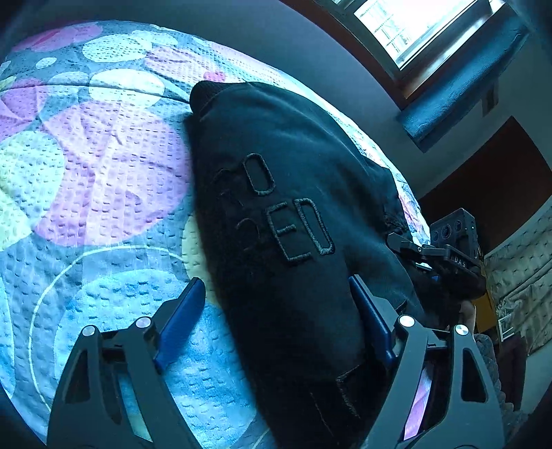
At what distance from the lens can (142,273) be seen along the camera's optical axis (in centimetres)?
9.9

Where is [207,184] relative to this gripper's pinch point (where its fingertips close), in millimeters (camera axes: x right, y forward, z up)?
(-43, 2, 60)

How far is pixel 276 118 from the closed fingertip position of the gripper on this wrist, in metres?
0.11

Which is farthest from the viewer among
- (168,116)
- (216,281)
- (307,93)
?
(307,93)

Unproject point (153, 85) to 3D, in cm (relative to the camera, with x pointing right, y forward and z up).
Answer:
(-13.4, 17.0, 15.2)

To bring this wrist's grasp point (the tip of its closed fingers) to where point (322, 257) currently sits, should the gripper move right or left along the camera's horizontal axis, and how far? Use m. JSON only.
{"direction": "right", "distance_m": 0.022}

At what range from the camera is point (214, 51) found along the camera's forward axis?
11.35 inches

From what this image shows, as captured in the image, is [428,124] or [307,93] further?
[428,124]

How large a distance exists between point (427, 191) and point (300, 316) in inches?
93.85

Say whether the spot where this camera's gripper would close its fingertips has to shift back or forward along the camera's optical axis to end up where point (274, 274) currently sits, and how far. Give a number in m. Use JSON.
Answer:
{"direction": "back", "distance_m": 0.036}

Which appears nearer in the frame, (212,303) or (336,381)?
(336,381)

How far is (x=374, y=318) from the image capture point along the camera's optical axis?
7.9 centimetres

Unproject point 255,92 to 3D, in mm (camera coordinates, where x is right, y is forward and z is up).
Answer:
(-15, 148, 105)

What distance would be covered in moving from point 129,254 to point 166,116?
144mm

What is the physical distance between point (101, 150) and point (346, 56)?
80.5 centimetres

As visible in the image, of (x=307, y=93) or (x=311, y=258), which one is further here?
(x=307, y=93)

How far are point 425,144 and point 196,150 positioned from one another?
1162mm

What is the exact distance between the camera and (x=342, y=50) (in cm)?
53.8

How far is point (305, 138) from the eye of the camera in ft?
0.46

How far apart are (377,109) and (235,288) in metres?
1.03

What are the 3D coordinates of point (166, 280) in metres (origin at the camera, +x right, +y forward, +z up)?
(-0.061, 0.106, -0.032)

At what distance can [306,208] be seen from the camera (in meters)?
0.11

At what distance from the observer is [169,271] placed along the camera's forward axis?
11.0cm

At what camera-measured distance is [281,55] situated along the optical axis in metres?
0.53

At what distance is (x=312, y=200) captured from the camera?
112 mm

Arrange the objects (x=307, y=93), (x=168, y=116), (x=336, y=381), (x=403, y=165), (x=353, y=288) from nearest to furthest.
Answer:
(x=336, y=381)
(x=353, y=288)
(x=168, y=116)
(x=307, y=93)
(x=403, y=165)

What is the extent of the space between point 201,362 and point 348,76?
2.953 ft
